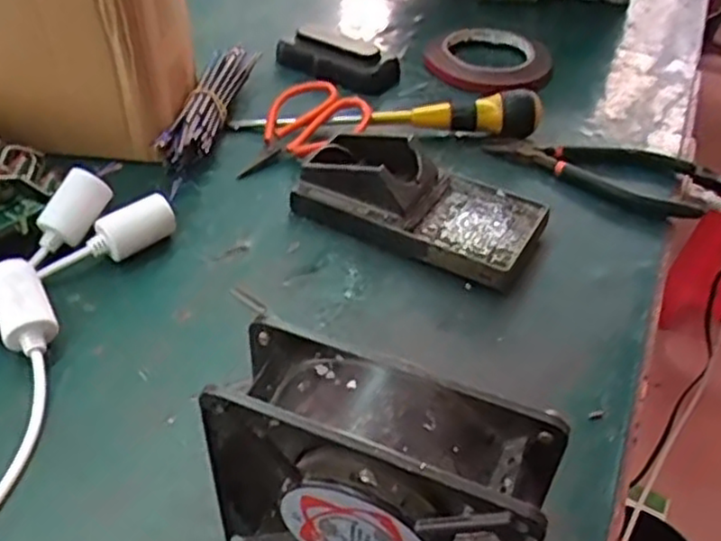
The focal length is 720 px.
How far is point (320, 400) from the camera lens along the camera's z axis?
24.2 cm

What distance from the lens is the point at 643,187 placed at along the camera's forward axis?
51.5cm

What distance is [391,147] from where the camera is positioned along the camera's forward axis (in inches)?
19.60

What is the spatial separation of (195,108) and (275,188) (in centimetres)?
8.8

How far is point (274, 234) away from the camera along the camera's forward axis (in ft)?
1.57

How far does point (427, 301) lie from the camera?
0.44 m

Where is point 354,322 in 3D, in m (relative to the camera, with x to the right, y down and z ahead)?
(-0.004, 0.031, 0.430)

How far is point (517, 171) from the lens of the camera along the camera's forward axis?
541mm

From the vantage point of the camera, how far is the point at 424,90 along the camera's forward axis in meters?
0.64

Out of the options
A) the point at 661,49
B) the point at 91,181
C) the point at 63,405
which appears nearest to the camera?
the point at 63,405

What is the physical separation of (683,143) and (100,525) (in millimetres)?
510

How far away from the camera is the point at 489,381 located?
1.296 feet

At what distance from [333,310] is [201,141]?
0.572 feet

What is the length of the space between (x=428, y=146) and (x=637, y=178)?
0.16 metres

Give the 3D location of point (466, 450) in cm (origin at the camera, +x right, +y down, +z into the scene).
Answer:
(3.5, 6.0, 23.9)

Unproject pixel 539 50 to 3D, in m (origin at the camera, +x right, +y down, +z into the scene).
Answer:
(0.162, -0.199, 0.650)

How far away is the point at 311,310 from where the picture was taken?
0.43 metres

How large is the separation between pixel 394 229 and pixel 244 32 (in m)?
0.31

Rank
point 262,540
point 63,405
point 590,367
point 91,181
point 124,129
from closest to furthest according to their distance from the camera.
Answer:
point 262,540 → point 63,405 → point 590,367 → point 91,181 → point 124,129

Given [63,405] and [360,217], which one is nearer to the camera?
[63,405]

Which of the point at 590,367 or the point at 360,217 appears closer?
the point at 590,367

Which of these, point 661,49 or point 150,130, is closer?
point 150,130

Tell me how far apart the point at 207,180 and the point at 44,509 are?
0.859 feet
